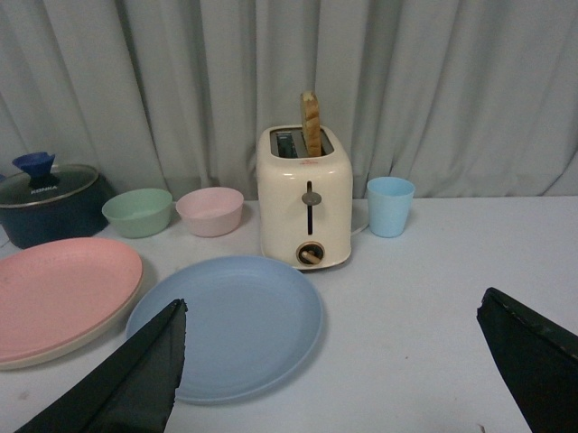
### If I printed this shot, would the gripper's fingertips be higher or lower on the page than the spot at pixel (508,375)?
higher

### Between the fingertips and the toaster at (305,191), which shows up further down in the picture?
the fingertips

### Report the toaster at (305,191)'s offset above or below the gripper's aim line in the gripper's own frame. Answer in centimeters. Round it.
down 13 cm

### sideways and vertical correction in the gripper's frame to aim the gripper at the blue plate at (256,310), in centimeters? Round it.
left 5 cm and down 26 cm

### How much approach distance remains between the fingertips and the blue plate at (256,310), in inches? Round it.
10 in

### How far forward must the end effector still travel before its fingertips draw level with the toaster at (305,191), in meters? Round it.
0.34 m

